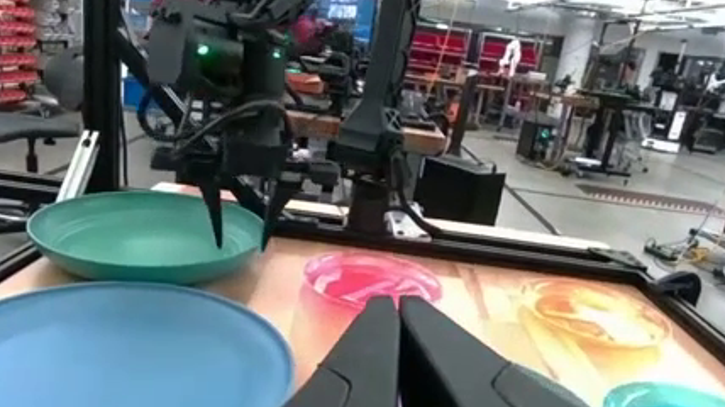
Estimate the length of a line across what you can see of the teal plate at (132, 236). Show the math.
Real size ≈ 23.7 cm
Edges: (27, 230), (257, 243)
Size in the image = sqrt((257 - 27)^2 + (243 - 230)^2) = 230 px
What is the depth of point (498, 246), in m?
0.756
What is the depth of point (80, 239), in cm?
60.9
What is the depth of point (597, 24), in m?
4.884
